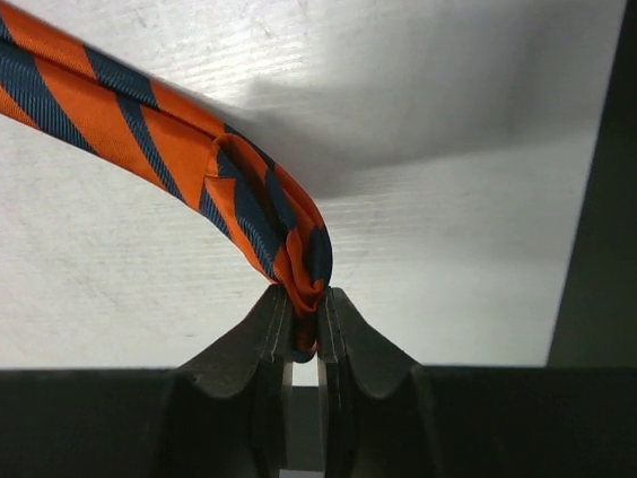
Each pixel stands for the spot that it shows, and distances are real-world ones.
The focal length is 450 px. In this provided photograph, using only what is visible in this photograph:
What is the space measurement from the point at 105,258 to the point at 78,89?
0.10 meters

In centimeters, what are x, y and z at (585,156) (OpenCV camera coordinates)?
(10.1, -3.1, 16.8)

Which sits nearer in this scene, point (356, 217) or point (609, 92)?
point (609, 92)

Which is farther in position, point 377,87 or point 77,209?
point 77,209

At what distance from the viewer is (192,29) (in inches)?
6.06

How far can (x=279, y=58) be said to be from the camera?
15.7 centimetres

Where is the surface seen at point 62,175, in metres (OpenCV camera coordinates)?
(-0.120, -0.030, 0.204)

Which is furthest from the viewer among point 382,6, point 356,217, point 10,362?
point 10,362

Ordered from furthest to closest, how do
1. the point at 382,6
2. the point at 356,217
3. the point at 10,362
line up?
the point at 10,362
the point at 356,217
the point at 382,6

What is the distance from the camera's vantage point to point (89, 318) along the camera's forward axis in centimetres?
27.7

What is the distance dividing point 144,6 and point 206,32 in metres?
0.02

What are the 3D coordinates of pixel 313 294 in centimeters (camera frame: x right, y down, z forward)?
(-0.2, 1.6, 13.1)

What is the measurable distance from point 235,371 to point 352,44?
0.392 ft

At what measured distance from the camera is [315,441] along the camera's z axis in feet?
1.11

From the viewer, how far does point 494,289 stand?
0.22m

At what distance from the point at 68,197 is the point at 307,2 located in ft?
0.49

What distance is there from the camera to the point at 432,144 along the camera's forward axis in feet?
0.56

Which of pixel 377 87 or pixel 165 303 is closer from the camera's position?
pixel 377 87

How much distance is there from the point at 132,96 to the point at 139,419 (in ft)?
0.53

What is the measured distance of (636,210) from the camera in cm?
14.0

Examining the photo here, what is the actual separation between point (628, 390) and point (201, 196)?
16.8 centimetres

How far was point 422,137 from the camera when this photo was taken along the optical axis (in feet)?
0.56

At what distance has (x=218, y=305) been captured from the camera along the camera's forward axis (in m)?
0.25
